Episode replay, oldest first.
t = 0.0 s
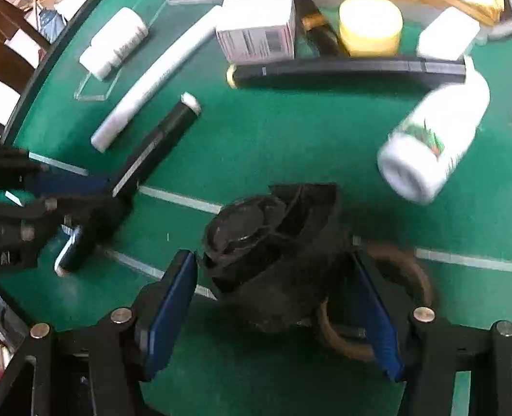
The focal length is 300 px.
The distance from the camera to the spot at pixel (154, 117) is 186 millimetres.
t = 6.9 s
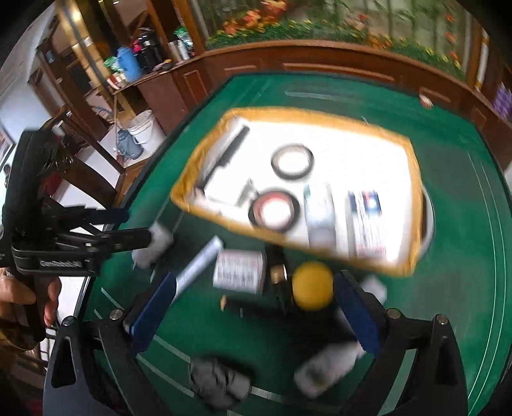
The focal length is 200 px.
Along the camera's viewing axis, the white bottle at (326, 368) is 121 millimetres out.
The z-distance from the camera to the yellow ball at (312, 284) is 161 millimetres.
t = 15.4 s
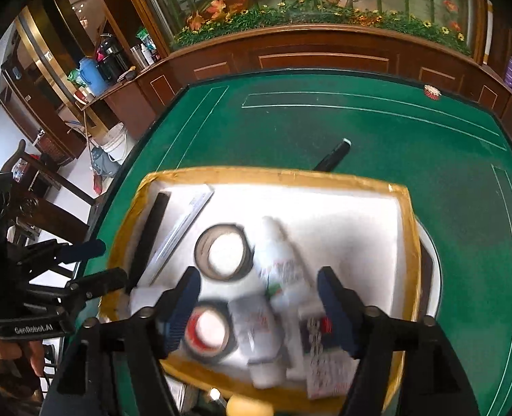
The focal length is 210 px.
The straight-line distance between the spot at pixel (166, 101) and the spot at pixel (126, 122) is 424 millimetres.
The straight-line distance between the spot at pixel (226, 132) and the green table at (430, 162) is 309 millimetres.
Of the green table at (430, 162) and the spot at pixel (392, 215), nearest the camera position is the spot at pixel (392, 215).
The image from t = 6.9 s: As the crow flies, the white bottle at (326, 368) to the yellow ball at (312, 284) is 80 millimetres.
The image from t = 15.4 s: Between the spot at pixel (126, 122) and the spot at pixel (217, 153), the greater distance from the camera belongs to the spot at pixel (126, 122).
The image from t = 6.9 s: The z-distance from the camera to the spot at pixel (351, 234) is 175 millimetres.
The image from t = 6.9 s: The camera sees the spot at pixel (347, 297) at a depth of 84 millimetres.
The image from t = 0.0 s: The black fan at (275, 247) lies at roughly 106 millimetres from the camera.
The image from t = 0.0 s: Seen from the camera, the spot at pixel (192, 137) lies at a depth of 173 millimetres.
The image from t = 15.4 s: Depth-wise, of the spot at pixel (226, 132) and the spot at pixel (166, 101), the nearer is the spot at pixel (226, 132).
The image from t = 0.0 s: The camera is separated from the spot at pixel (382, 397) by 113 millimetres.
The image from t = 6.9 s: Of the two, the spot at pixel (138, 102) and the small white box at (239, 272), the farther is the spot at pixel (138, 102).
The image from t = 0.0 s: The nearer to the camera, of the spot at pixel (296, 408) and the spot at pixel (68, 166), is the spot at pixel (296, 408).
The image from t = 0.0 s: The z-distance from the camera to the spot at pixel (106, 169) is 184 millimetres.
